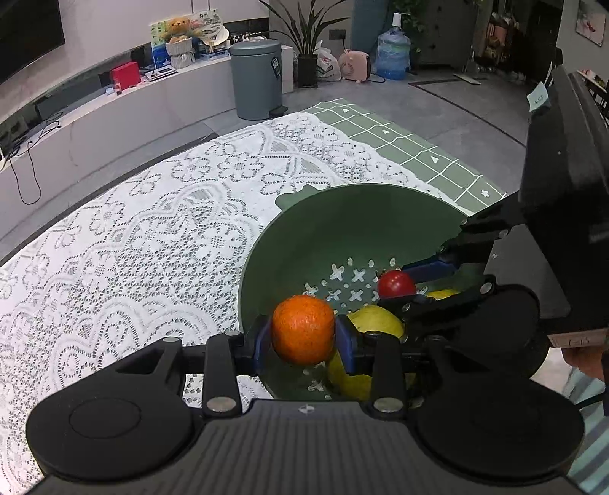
Between pixel 100,93 and pixel 204,145, the one more in the foreground is pixel 204,145.
Pixel 107,171 is at a depth of 108.7 centimeters.
Relative to the camera, pixel 478,68 sits at a depth of 249.7 centimeters.
Given pixel 289,45 and pixel 190,361, the farther one from the lens is pixel 289,45.
The estimated distance from pixel 280,305 to pixel 204,145 is 35.7 centimeters.
Seen from the camera, pixel 280,305 lies at a depth of 15.8 centimeters.
